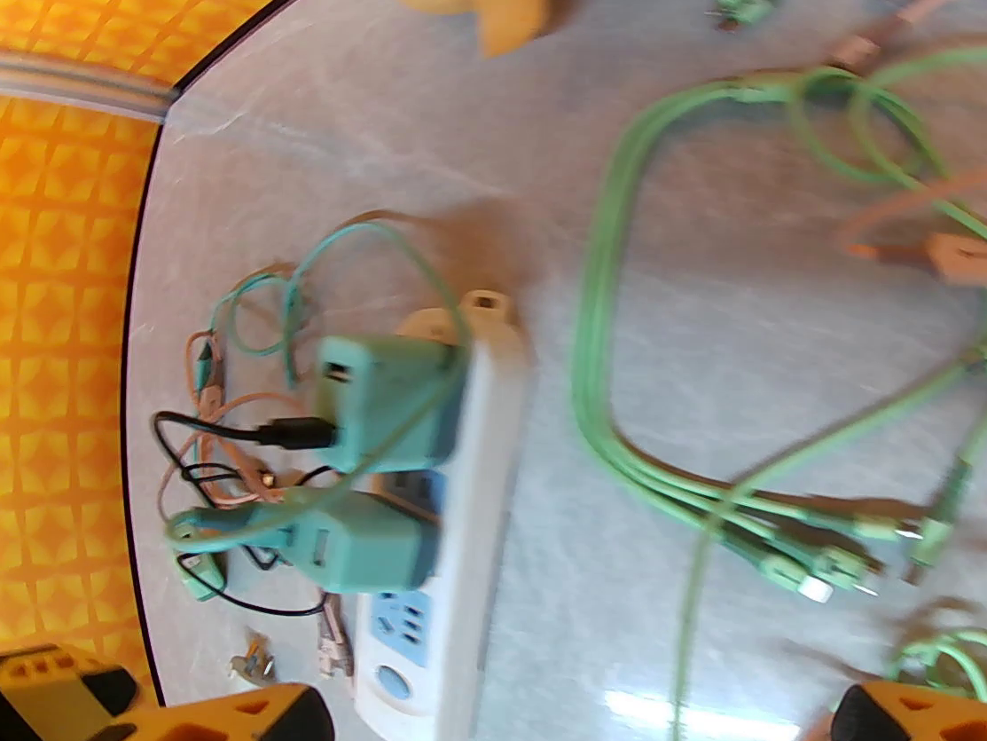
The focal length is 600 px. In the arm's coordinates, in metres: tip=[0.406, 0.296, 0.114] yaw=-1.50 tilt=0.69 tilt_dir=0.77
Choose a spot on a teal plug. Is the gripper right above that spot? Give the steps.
Teal plug: pixel (379, 380)
Spot straight below the gripper: (727, 568)
Offset right in the picture ≈ -0.084 m
Offset up in the picture ≈ 0.061 m
Picture right, in the arm's axes = (cos(yaw), sin(yaw)) = (cos(-1.50), sin(-1.50)) = (0.071, -0.997)
Picture up, in the arm's axes = (-sin(yaw), cos(yaw)) = (0.997, 0.071)
Move = offset right × picture right + offset up × picture up = -0.084 × (0.071, -0.997) + 0.061 × (0.997, 0.071) = (0.055, 0.088) m
Target = tip + move = (0.406, 0.296) + (0.055, 0.088) = (0.461, 0.384) m
Distance to move = √(0.055² + 0.088²) = 0.104 m
Lined up (within 0.02 m)? 0.104 ≥ 0.02, so no
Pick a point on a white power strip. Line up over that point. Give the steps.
White power strip: pixel (418, 644)
Spot straight below the gripper: (727, 568)
Offset right in the picture ≈ -0.114 m
Offset up in the picture ≈ -0.038 m
Picture right, in the arm's axes = (cos(yaw), sin(yaw)) = (cos(-1.50), sin(-1.50)) = (0.071, -0.997)
Picture up, in the arm's axes = (-sin(yaw), cos(yaw)) = (0.997, 0.071)
Move = offset right × picture right + offset up × picture up = -0.114 × (0.071, -0.997) + (-0.038) × (0.997, 0.071) = (-0.046, 0.111) m
Target = tip + move = (0.406, 0.296) + (-0.046, 0.111) = (0.360, 0.407) m
Distance to move = √((-0.046)² + 0.111²) = 0.120 m
Already lined up (within 0.02 m)? 0.120 ≥ 0.02, so no
